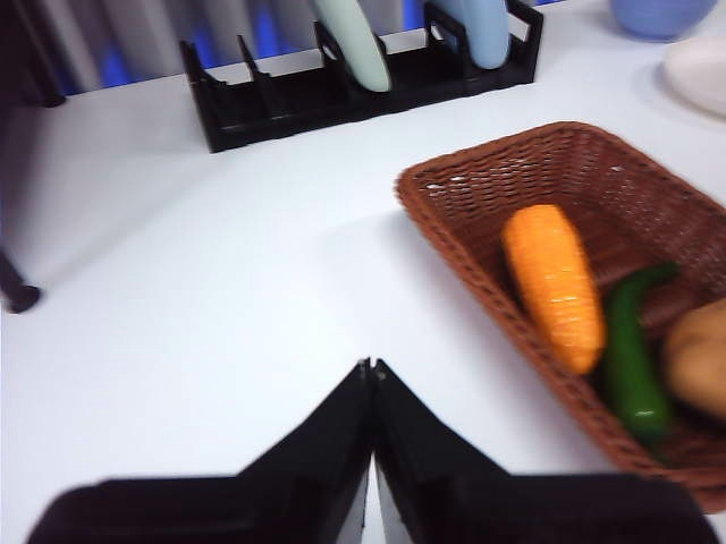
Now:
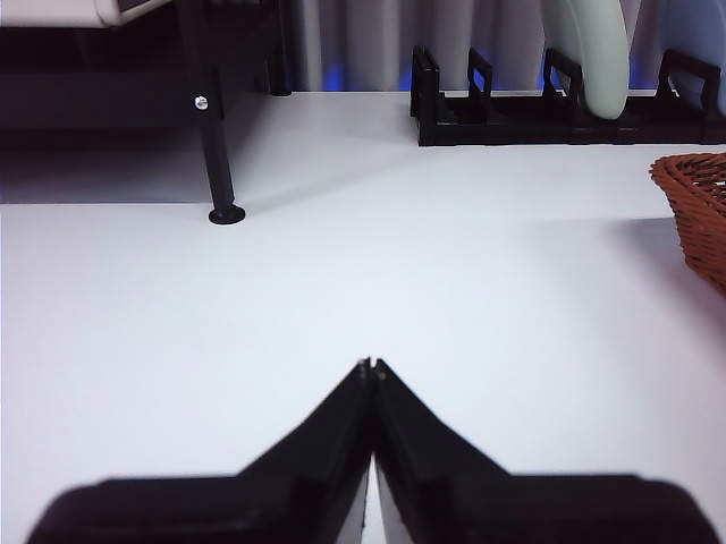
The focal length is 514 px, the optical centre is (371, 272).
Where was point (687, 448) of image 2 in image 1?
hidden
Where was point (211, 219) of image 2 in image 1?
[7, 310]
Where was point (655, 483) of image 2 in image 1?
on the gripper
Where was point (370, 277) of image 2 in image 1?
[175, 336]
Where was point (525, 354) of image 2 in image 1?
[313, 383]
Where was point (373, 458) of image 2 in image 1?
on the gripper
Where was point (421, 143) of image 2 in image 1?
[211, 149]
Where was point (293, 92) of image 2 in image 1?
[69, 96]
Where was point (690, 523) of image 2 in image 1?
on the gripper
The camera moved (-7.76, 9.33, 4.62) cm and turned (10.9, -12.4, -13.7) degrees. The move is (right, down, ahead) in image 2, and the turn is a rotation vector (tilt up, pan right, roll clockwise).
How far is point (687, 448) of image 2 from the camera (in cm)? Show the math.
Same point in image 1: hidden, so can't triangulate
Estimated depth ≈ 24.0 cm
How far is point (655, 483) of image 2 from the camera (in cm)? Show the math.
Same point in image 1: it moves with the camera, so can't triangulate
Estimated depth ≈ 5.6 cm
